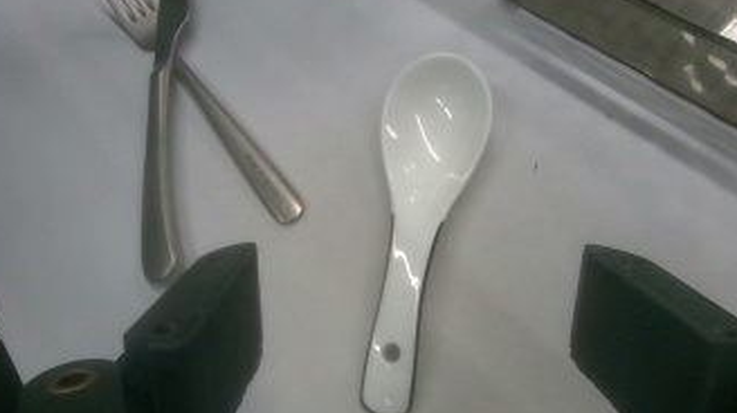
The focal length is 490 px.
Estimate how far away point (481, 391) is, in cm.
15.9
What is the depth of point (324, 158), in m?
0.207
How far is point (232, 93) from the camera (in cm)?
23.0
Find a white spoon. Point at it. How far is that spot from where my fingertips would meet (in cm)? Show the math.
Where the fingertips would meet: pixel (411, 269), depth ≈ 11.2 cm
White spoon: pixel (437, 111), depth ≈ 19.1 cm
Ahead = object depth - fingertip depth = 19.1 - 11.2 = 7.9 cm
Right of the fingertips ≈ 1.6 cm
Down from the fingertips ≈ -5.7 cm
Distance = sqrt(ahead^2 + right^2 + down^2) = sqrt(7.9^2 + 1.6^2 + (-5.7)^2) = 9.9 cm
